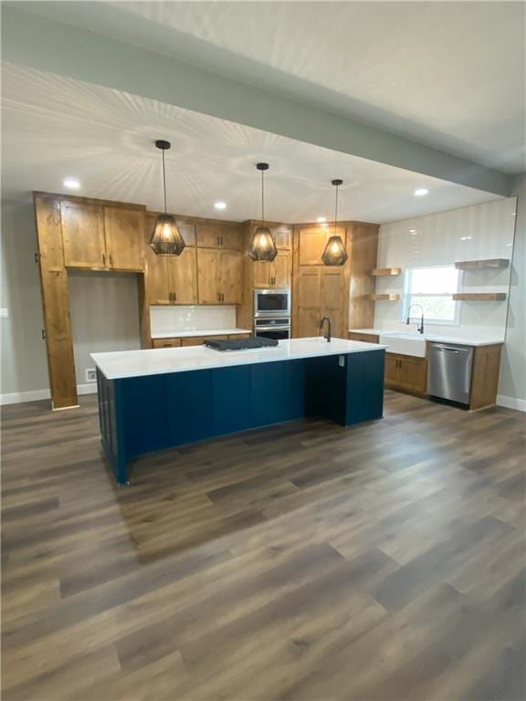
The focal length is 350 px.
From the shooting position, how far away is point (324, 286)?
5793 millimetres

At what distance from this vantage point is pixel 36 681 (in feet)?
4.29

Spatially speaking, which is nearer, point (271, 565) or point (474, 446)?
point (271, 565)

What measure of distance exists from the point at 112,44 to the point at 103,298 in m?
3.43

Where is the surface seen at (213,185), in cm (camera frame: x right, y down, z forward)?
(-54, -178, 378)

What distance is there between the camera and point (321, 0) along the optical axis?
1.72m

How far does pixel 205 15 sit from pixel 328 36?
26.6 inches

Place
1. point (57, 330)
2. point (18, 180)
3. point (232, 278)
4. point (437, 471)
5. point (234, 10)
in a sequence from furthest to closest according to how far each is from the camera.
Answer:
point (232, 278), point (57, 330), point (18, 180), point (437, 471), point (234, 10)

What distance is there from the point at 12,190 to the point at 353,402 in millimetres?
4472

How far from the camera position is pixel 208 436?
3.33 m

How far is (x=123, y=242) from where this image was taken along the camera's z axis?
4.53m

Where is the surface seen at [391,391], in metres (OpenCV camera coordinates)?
(1.92, 0.61, 5.25)

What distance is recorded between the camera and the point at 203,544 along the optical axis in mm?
2033

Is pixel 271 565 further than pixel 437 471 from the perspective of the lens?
No

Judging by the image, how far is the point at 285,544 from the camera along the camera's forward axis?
2.04 m

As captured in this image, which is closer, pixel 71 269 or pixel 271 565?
pixel 271 565

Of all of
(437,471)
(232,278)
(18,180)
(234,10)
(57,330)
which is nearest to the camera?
(234,10)

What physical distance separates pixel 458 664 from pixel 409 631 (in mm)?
194

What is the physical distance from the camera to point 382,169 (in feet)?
10.7

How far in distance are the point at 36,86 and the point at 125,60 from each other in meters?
0.52

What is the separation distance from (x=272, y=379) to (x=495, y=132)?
9.96 ft

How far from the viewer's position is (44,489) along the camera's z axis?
260 cm

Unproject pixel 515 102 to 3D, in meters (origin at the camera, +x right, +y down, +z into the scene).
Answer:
(1.89, -1.85, 2.62)
